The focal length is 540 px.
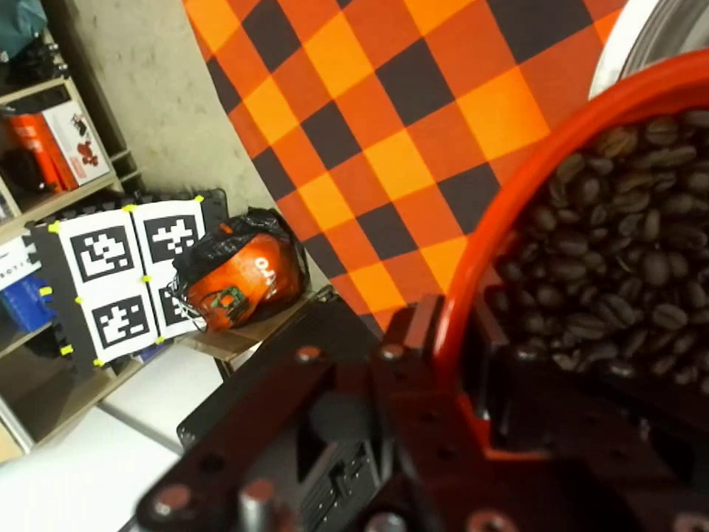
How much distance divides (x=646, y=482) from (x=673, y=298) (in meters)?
0.115

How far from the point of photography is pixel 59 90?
1771 mm

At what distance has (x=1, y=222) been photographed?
150.4 cm

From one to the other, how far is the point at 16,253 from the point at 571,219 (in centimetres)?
170.6

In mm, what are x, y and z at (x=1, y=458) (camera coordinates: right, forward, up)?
(-1129, 1709, -615)

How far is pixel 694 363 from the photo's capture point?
17.6cm

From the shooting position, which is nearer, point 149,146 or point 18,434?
point 18,434

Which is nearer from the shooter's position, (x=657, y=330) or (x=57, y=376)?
(x=657, y=330)

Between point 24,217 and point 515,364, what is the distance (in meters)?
1.728

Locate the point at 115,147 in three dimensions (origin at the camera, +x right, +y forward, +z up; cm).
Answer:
(-92.2, 207.3, 45.8)

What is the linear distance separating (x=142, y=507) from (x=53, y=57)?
2.040 m

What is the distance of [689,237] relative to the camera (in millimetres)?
173

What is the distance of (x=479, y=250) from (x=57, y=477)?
6.641ft

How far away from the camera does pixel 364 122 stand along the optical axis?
1.250 ft

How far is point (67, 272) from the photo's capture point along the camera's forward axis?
149.1 cm

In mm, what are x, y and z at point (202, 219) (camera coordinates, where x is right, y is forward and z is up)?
(-502, 1781, 155)

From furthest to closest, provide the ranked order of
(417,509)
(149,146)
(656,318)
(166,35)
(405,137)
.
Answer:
(149,146) → (166,35) → (405,137) → (656,318) → (417,509)

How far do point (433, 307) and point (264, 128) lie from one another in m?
0.326

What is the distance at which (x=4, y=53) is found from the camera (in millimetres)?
1581

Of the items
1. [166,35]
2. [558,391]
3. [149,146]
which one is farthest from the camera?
[149,146]

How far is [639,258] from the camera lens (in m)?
0.176

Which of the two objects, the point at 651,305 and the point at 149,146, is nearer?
the point at 651,305

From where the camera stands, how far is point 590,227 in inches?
6.86
